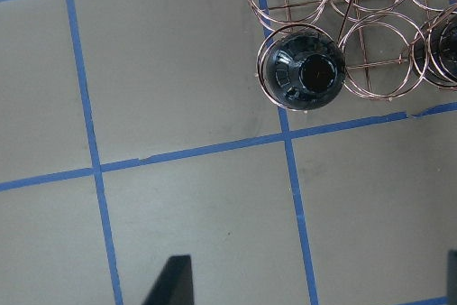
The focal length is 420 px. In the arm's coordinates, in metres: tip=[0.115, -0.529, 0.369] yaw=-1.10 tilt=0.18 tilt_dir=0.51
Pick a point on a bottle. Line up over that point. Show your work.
Bottle: pixel (305, 61)
Where the gripper would land: (299, 173)
Gap right in the image ≈ 0.002 m
Gap up in the image ≈ 0.096 m
Image right, in the arm's axes = (cos(yaw), sin(yaw)) = (cos(-1.10), sin(-1.10)) = (0.454, -0.891)
Image up, in the arm's axes = (-sin(yaw), cos(yaw)) = (0.891, 0.454)
Move = gap right × image right + gap up × image up = 0.002 × (0.454, -0.891) + 0.096 × (0.891, 0.454) = (0.086, 0.042) m
Target = tip + move = (0.115, -0.529) + (0.086, 0.042) = (0.201, -0.487) m
Length of the move = √(0.086² + 0.042²) = 0.096 m
Already lined up (within 0.02 m)? 0.096 ≥ 0.02, so no
